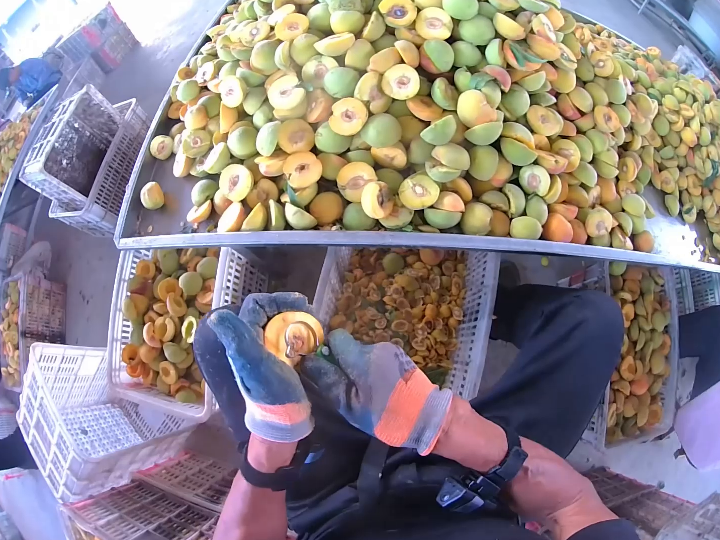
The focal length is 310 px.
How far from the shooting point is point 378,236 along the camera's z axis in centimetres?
46.5

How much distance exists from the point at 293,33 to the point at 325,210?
0.34 metres

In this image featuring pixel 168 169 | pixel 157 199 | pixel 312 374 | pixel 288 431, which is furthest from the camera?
pixel 168 169

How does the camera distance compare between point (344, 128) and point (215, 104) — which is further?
point (215, 104)

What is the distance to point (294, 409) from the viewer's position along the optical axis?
0.23 meters

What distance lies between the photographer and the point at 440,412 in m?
0.24

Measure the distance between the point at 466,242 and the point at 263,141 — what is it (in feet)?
1.20

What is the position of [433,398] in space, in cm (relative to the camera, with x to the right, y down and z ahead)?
(6.5, 11.4, 25.2)

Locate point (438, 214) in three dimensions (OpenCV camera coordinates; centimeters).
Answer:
(12.5, -8.8, 47.4)

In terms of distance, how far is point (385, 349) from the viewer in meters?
0.27

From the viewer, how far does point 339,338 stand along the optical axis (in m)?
0.27

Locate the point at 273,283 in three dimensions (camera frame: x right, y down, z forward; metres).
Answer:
(-0.263, 0.038, 0.913)

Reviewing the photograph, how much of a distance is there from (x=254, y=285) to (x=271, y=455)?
0.64 m

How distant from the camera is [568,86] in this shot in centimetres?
43.3

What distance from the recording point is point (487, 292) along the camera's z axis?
1.989 ft

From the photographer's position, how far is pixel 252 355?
21.4 cm

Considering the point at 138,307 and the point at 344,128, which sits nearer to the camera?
the point at 344,128

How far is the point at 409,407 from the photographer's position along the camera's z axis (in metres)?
0.24

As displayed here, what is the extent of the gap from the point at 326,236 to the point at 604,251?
0.51m

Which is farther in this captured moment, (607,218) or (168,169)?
(168,169)

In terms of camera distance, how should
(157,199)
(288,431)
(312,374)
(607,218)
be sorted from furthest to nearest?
(157,199) > (607,218) > (312,374) > (288,431)

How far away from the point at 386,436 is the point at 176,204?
600 mm

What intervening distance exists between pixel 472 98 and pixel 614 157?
359 mm
